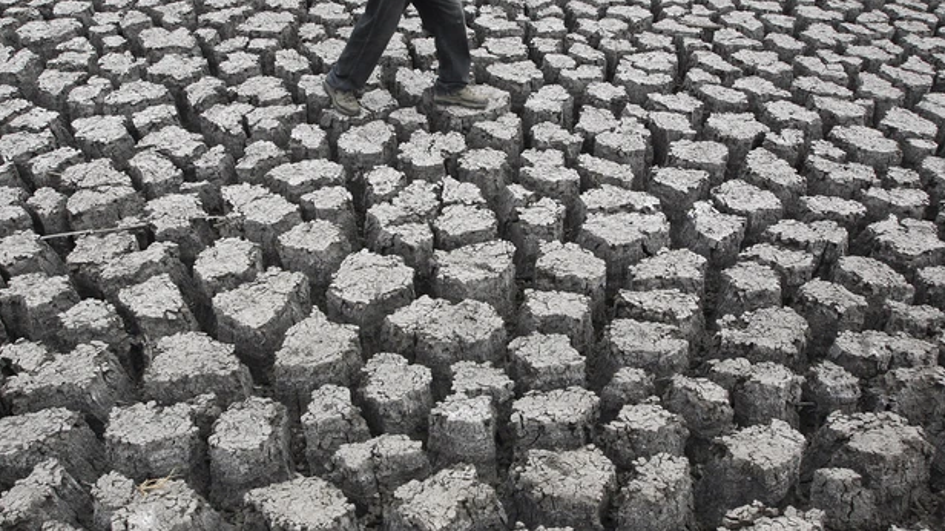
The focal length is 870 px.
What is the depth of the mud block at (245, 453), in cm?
196.1
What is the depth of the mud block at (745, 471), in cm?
198.0
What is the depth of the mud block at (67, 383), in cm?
210.2
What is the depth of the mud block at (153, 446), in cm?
195.7
